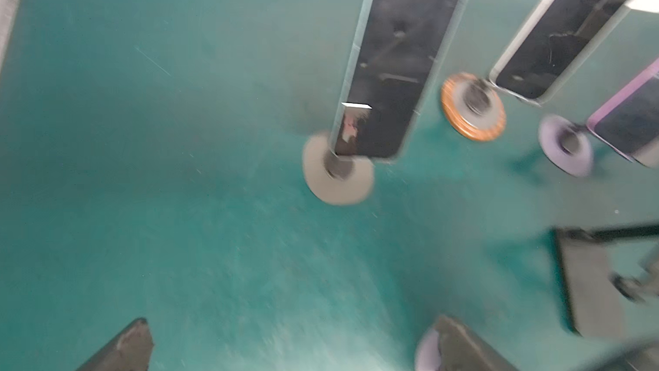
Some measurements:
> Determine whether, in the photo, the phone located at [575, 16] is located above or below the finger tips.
In the photo, the phone located at [575, 16] is above the finger tips.
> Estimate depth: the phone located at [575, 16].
Roughly 0.283m from the viewpoint.
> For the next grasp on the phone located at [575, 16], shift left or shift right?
Pretty sure it's right.
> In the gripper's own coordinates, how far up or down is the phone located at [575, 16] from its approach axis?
Approximately 0.088m up.
